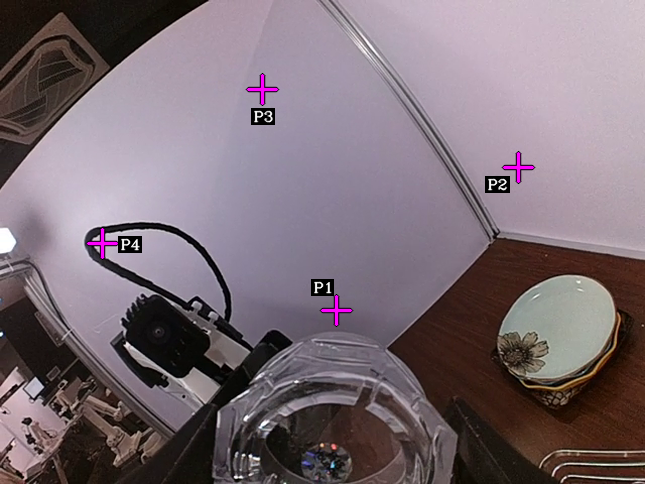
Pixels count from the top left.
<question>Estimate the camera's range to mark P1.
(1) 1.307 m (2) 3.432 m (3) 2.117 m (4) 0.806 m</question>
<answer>(4) 0.806 m</answer>
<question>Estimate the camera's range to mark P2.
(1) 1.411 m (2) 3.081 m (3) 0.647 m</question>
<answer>(3) 0.647 m</answer>
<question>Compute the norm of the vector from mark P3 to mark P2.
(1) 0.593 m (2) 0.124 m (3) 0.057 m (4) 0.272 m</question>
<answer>(1) 0.593 m</answer>
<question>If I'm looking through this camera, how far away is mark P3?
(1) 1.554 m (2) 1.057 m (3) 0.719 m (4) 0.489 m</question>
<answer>(3) 0.719 m</answer>
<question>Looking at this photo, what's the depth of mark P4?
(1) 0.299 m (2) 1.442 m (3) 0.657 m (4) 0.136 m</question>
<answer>(3) 0.657 m</answer>
